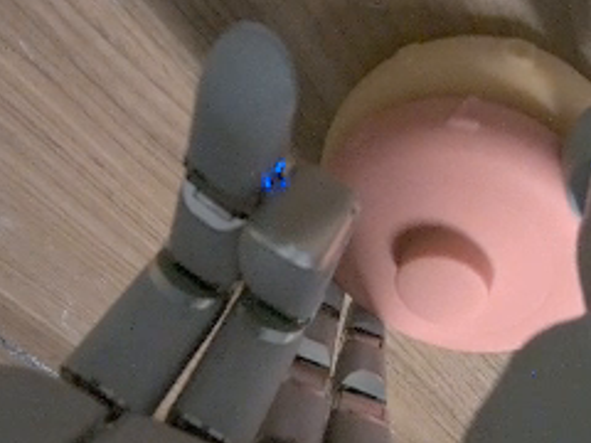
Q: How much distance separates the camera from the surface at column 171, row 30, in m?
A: ~0.185 meters
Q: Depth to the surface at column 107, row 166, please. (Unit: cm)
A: ~23.9 centimeters
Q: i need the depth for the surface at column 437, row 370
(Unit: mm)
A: ~246 millimeters
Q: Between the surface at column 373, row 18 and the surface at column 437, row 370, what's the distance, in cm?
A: ~15.1 centimeters
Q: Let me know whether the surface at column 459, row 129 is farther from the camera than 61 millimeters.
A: Yes
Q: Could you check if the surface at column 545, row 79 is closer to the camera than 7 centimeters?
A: No
